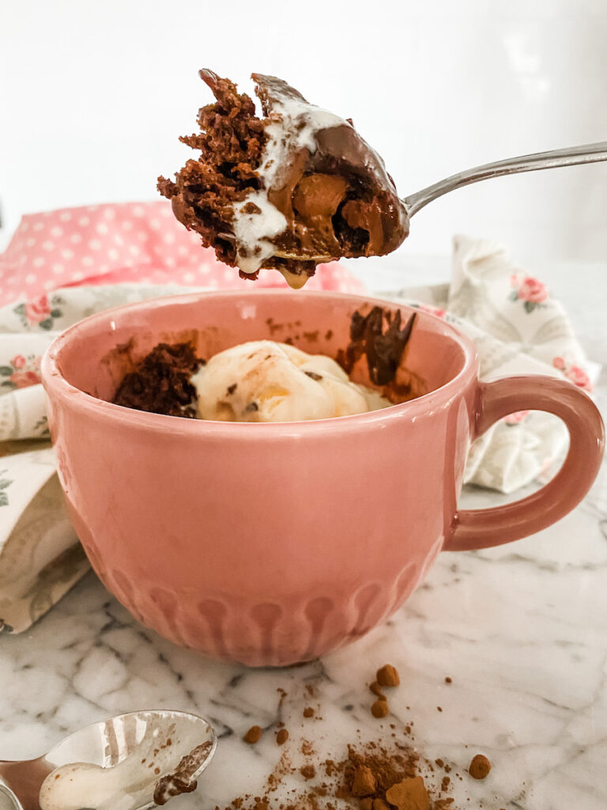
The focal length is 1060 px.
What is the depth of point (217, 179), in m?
0.249
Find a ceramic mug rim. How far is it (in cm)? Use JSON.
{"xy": [247, 428], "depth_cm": 21.7}
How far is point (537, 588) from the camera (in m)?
0.286
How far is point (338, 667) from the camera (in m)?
0.257
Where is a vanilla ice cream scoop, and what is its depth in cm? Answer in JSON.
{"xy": [277, 385], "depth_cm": 27.5}
